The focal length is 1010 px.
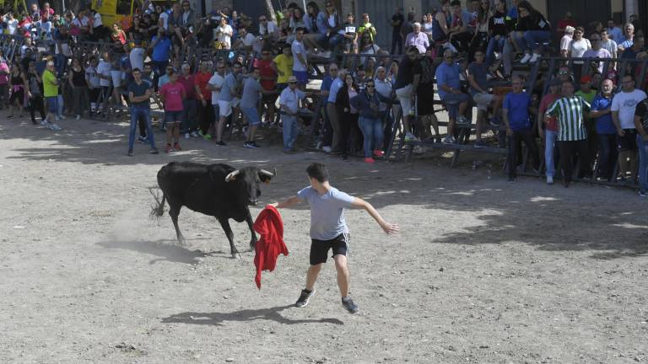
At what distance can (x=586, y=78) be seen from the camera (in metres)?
17.0

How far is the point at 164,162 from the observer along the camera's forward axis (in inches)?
802

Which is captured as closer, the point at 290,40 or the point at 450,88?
the point at 450,88

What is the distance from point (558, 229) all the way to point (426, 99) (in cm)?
591

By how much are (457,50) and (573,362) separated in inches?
482

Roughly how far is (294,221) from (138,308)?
4598mm

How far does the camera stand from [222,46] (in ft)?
81.9

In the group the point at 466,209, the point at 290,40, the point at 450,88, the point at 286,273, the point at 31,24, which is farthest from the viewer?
the point at 31,24

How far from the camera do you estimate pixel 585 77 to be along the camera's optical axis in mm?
16984

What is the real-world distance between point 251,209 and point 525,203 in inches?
167

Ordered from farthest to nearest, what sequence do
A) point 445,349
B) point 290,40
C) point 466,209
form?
point 290,40, point 466,209, point 445,349

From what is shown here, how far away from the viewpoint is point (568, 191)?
16.2 m

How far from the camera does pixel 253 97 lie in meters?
21.7

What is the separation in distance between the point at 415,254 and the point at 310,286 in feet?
8.50

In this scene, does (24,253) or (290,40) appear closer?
(24,253)

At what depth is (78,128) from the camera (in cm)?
2595

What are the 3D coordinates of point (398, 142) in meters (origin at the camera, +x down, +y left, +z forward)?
(-0.79, -1.50, 20.33)

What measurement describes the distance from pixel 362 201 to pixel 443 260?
2835mm

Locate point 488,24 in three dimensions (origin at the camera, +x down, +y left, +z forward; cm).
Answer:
(-299, -311, 1911)

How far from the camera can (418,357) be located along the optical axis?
8883 millimetres

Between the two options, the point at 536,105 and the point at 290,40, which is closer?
the point at 536,105

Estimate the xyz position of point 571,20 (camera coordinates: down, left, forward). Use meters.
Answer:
(-3.80, -5.82, 23.80)

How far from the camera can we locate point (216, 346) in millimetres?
9305
